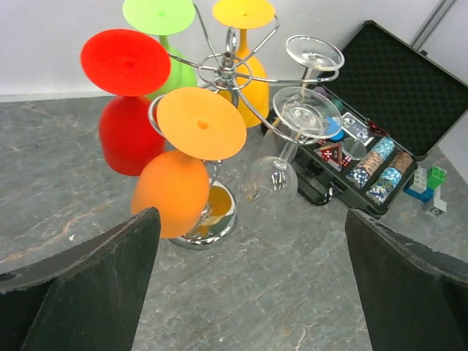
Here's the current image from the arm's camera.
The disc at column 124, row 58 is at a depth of 28.2 centimetres.
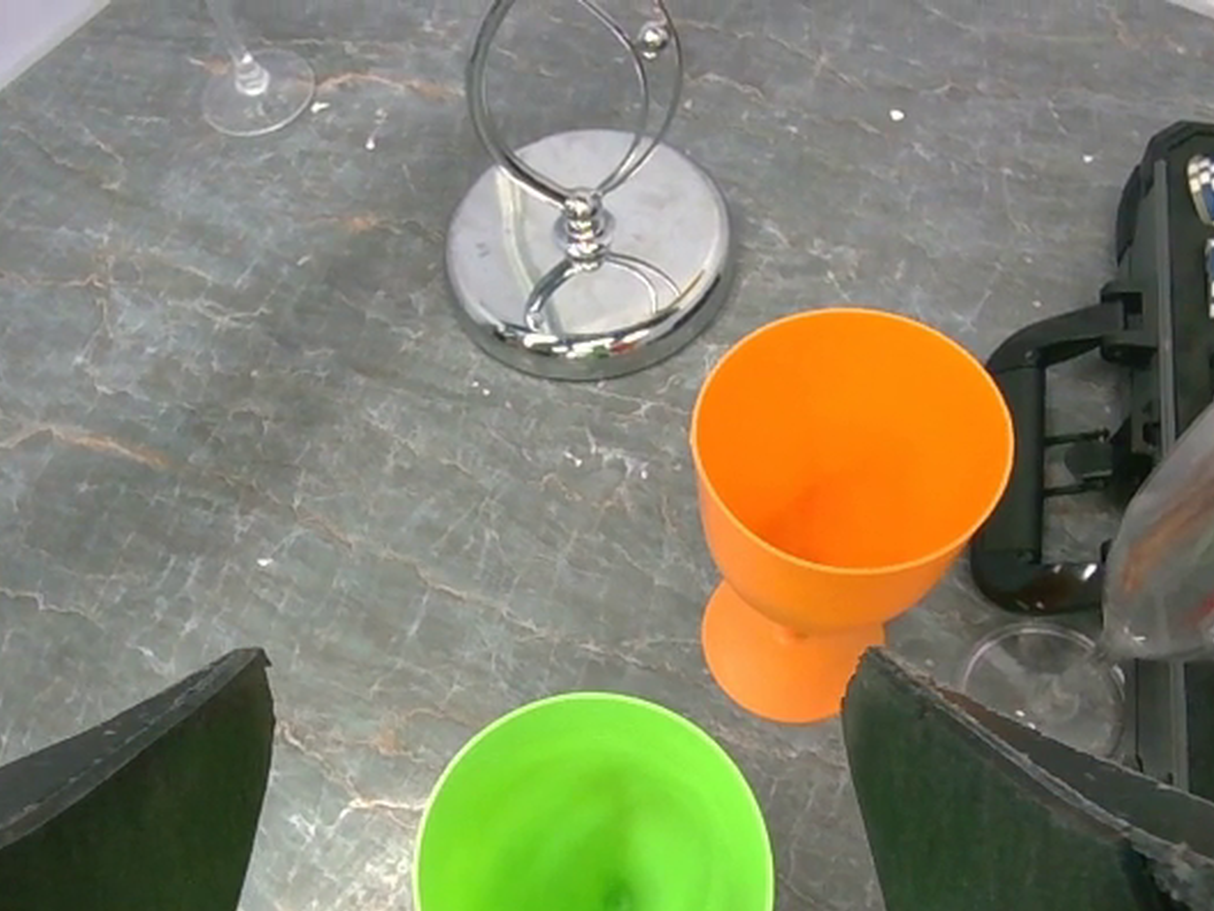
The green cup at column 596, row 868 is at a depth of 32.0 centimetres.
